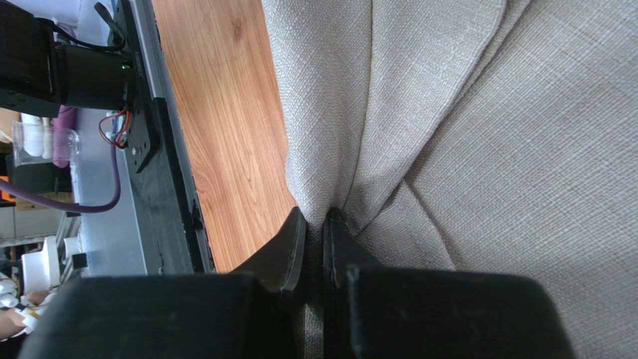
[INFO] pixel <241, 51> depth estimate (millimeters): 212
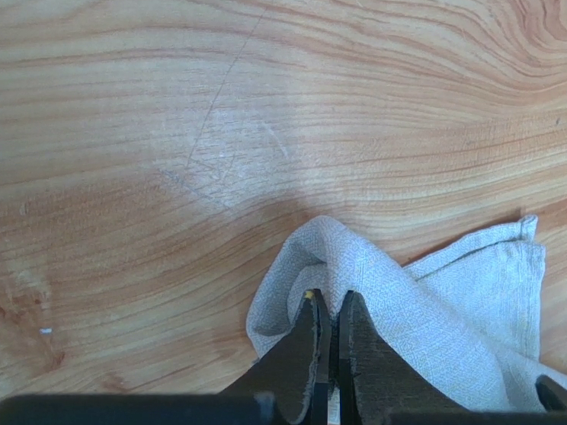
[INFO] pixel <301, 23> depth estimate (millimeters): 147
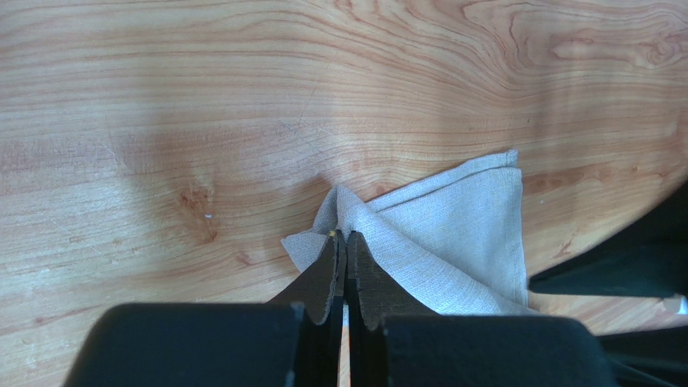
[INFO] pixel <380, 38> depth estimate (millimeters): 172
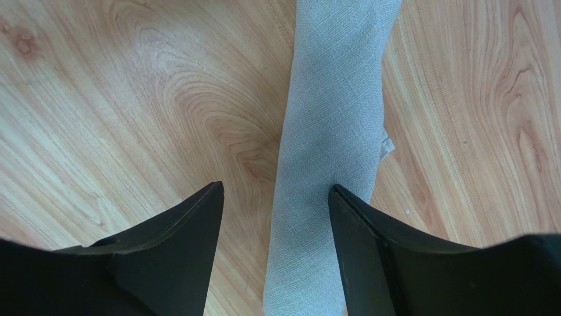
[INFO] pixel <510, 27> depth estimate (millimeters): 186
